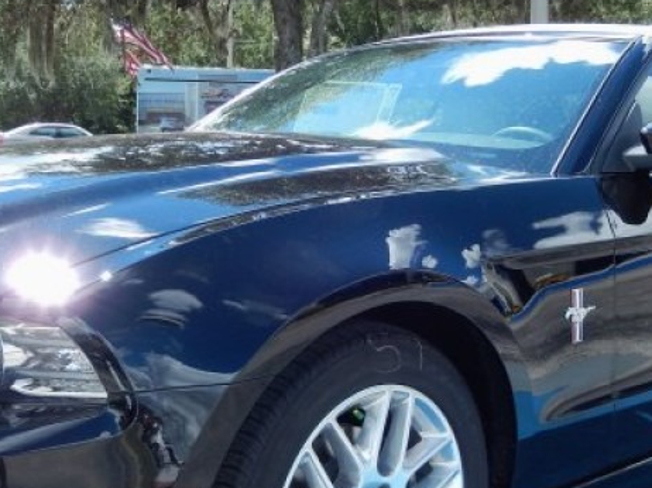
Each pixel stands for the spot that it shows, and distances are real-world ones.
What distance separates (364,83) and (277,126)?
335 mm

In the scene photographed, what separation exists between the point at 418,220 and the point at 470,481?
59 centimetres

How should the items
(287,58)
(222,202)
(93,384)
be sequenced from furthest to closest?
(287,58) > (222,202) > (93,384)

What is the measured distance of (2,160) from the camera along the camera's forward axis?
270 cm

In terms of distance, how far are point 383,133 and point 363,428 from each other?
1.23m

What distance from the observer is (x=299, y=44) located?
18.5 metres

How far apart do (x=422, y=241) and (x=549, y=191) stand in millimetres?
502

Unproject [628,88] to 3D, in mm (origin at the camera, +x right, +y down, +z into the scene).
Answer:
(847, -438, 2984)

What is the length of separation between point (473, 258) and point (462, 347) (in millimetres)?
220

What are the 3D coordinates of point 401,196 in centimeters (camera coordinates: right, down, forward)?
(16, -10, 231)

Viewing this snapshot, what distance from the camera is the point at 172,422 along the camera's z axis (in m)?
1.83

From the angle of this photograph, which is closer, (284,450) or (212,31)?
(284,450)

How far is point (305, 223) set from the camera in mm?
2109

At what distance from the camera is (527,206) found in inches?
99.0

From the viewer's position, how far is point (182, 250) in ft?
6.32

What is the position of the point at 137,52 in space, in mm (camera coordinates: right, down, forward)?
(-4587, -4657, 25455)

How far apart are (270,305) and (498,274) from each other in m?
0.65

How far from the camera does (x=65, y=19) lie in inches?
779

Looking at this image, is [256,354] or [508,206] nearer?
[256,354]

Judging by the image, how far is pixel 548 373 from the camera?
97.7 inches

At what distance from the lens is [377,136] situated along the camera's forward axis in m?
3.19

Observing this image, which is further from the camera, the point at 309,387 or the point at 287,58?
the point at 287,58

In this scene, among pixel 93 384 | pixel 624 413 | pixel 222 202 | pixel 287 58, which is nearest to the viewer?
pixel 93 384
